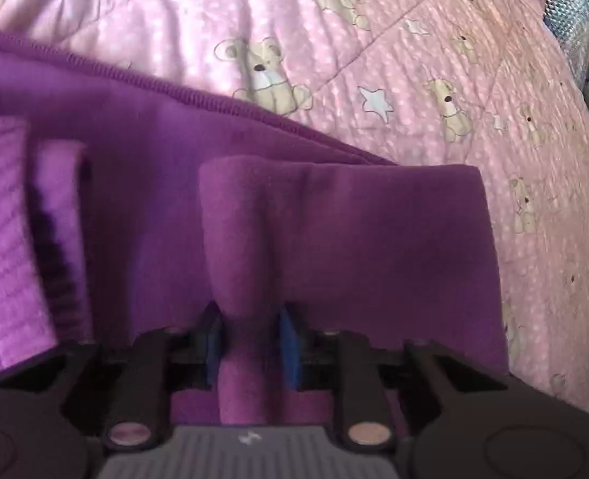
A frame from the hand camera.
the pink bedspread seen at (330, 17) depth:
25.2 centimeters
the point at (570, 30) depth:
62.1 centimeters
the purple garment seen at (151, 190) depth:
14.3 centimeters
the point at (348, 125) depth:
22.9 centimeters
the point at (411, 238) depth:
17.5 centimeters
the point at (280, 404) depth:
14.5 centimeters
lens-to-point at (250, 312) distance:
13.8 centimeters
